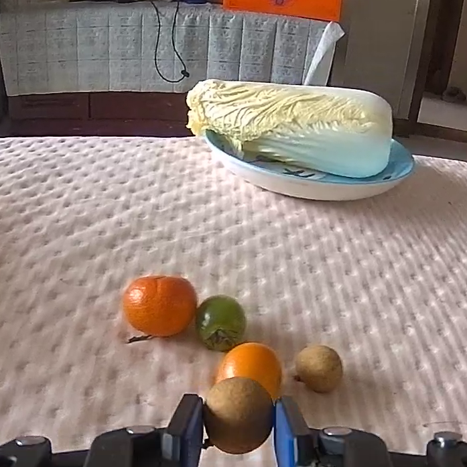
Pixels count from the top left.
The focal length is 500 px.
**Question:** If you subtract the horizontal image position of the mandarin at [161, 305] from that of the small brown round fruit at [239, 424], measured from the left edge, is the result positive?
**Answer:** yes

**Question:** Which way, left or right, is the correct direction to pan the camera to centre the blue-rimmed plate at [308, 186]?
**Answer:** right

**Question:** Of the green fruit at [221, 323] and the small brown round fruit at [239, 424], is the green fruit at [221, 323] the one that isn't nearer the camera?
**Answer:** yes

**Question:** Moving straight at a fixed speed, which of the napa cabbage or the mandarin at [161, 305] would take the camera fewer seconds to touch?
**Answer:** the mandarin

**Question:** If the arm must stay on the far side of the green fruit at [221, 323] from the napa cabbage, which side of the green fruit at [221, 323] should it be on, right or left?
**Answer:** left

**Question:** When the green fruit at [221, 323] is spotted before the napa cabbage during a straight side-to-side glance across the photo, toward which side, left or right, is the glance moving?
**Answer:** right

